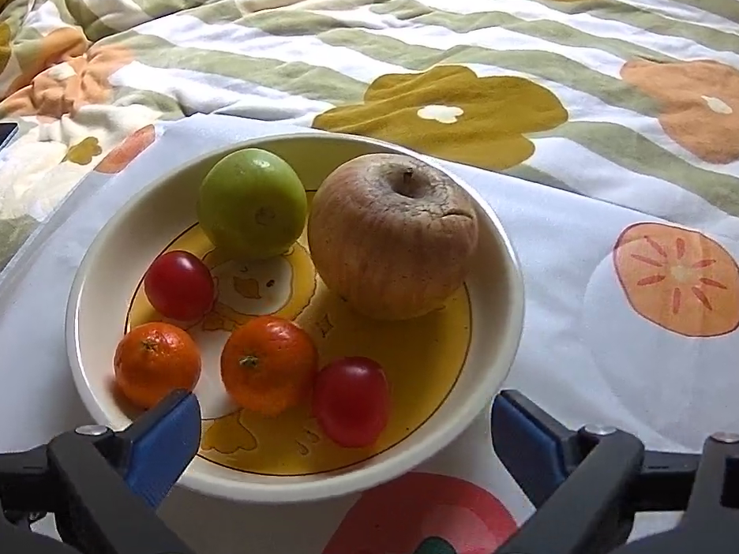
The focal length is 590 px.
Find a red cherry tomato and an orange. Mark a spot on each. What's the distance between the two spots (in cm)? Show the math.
Red cherry tomato: pixel (353, 393), depth ≈ 21.5 cm
Orange: pixel (269, 361), depth ≈ 22.1 cm
Gap across the image ≈ 3.4 cm
Depth gap = 22.1 - 21.5 = 0.6 cm
Total distance = sqrt(gap across the image^2 + depth gap^2) = sqrt(3.4^2 + 0.6^2) = 3.5 cm
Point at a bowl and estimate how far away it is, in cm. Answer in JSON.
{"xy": [444, 361], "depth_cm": 24.6}
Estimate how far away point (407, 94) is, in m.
0.718
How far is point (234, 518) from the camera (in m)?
0.213
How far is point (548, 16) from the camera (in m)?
0.847
